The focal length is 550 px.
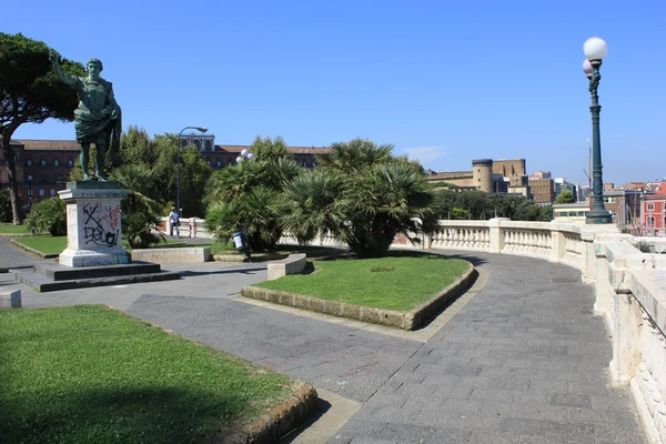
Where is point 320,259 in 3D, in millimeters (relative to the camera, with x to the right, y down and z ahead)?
(-371, 1080, 15977)

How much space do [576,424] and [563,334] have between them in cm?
309

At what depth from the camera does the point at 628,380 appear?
4.99 m

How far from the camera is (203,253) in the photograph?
59.2 feet

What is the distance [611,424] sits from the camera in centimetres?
426

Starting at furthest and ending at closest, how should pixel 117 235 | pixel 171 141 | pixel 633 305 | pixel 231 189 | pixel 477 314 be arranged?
pixel 171 141 → pixel 231 189 → pixel 117 235 → pixel 477 314 → pixel 633 305

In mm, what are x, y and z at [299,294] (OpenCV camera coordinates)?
(-559, 1200, 9078)

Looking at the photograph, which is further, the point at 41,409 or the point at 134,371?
the point at 134,371

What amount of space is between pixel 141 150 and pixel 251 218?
40.7 metres

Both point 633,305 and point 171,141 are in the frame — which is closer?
point 633,305

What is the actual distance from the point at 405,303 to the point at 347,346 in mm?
1689

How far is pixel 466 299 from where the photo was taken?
32.7 feet

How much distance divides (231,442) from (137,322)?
13.8 ft

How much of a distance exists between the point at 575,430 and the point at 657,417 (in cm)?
72

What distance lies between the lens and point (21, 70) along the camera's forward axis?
3575 cm

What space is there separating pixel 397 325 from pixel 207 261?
11609 millimetres

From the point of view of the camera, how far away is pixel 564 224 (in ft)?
47.0

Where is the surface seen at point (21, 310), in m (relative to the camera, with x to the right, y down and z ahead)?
(-4.68, 1.33, 8.27)

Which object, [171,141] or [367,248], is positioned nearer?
[367,248]

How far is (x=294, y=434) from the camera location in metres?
4.26

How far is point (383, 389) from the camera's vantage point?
207 inches

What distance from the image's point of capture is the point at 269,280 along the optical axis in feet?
37.4

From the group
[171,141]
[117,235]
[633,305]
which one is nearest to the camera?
[633,305]
